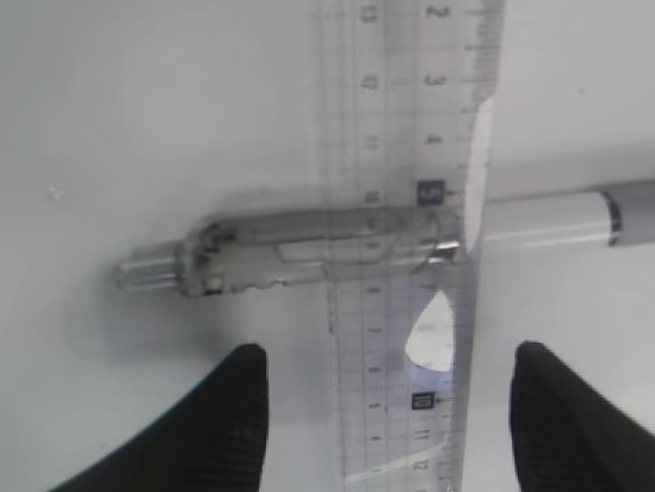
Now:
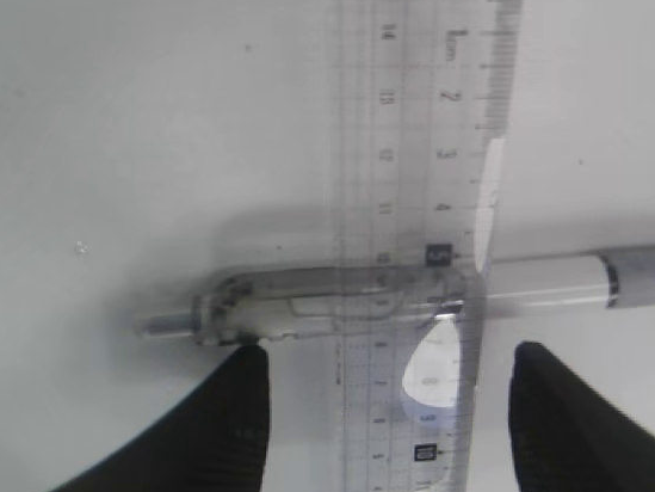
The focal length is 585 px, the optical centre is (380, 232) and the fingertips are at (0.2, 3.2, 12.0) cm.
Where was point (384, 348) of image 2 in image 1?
[377, 294]
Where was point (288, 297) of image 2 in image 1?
[274, 243]
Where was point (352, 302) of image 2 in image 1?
[341, 246]
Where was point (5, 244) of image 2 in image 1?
out of view
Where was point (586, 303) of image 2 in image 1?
[587, 242]
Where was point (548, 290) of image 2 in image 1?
[546, 229]
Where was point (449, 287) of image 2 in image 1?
[442, 228]
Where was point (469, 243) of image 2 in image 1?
[462, 179]
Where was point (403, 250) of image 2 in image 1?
[393, 189]
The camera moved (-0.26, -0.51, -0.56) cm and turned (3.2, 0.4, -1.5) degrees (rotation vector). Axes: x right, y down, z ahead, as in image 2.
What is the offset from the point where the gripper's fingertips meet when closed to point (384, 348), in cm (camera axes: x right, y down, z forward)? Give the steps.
Match in image 1: (377, 294)
Lens distortion: small
Without the rotation = (377, 294) rotated by (-3.2, -0.4, 1.5) degrees = (371, 327)
Shift in y = 327 - 348 = -21 px
Pixels from centre = 327 - 232 = 95 px
Depth = (focal length * move down - pixels from centre * move ahead) / shift = (585 * (-0.51) - 95 * (-0.56)) / (-21) = (-298.35 - (-53.2)) / (-21) = -245.15 / (-21) = 11.7 cm
Right of the camera = (x - centre x) * depth / focal length = (384 - 380) * 11.7 / 585 = 0.1 cm
Down from the camera = (y - centre y) * depth / focal length = (348 - 232) * 11.7 / 585 = 2.3 cm
Offset = (right, down, depth) - fingertips = (0.1, 2.3, 11.7) - (0.2, 3.2, 12.0) = (-0.1, -0.9, -0.3) cm
Between the fingers? yes
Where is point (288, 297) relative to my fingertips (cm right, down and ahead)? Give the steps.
Match in image 1: (274, 243)
Lens distortion: small
Without the rotation = (274, 243) rotated by (-3.2, -0.4, 1.5) degrees = (269, 273)
Shift in y = 273 - 297 = -24 px
Pixels from centre = 273 - 232 = 41 px
Depth = (focal length * move down - pixels from centre * move ahead) / shift = (585 * (-0.51) - 41 * (-0.56)) / (-24) = (-298.35 - (-22.96)) / (-24) = -275.39 / (-24) = 11.5 cm
Right of the camera = (x - centre x) * depth / focal length = (288 - 380) * 11.5 / 585 = -1.8 cm
Down from the camera = (y - centre y) * depth / focal length = (297 - 232) * 11.5 / 585 = 1.3 cm
Offset = (right, down, depth) - fingertips = (-1.8, 1.3, 11.5) - (0.2, 3.2, 12.0) = (-2.0, -1.9, -0.5) cm
Between the fingers? no
